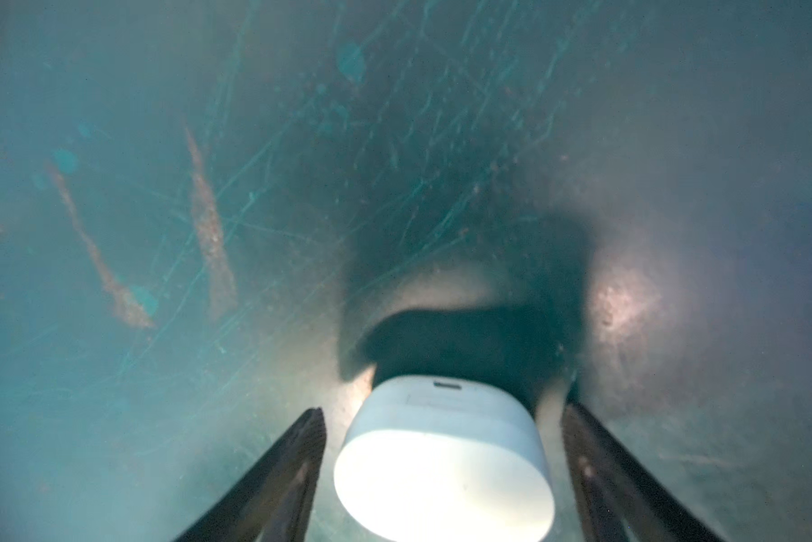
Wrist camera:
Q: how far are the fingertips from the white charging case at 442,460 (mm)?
19 millimeters.
